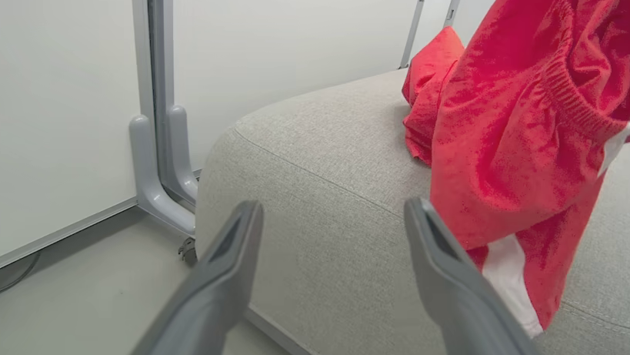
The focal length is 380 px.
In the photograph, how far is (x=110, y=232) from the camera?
2.565 feet

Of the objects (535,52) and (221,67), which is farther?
(221,67)

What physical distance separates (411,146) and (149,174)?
0.55 meters

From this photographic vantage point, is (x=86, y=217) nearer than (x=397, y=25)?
Yes

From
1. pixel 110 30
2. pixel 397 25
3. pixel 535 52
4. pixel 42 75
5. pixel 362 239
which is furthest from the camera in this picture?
pixel 397 25

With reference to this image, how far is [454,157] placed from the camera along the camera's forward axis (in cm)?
27.8

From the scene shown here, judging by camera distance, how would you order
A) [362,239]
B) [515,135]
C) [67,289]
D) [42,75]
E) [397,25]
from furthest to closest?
1. [397,25]
2. [67,289]
3. [42,75]
4. [362,239]
5. [515,135]

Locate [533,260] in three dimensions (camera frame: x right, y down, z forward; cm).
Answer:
(16.5, 6.3, 26.8)

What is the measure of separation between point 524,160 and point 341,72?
3.286 ft

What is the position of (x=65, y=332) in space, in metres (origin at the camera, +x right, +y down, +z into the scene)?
(-0.376, 0.234, 0.582)

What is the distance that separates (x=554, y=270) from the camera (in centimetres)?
26.1

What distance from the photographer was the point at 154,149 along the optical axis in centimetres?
75.3

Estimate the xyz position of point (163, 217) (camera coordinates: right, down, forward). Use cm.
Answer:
(-28.9, 7.7, 74.5)

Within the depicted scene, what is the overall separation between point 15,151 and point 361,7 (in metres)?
0.93

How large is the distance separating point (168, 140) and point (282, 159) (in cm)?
41.9

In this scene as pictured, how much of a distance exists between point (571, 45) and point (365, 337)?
32.6cm

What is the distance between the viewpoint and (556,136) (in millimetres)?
225

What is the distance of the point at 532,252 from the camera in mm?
268

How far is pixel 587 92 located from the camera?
0.695ft

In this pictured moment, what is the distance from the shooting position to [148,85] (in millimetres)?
685

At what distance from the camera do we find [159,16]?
2.130 ft

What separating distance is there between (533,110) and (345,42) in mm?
969

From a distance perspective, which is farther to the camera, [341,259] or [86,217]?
[86,217]
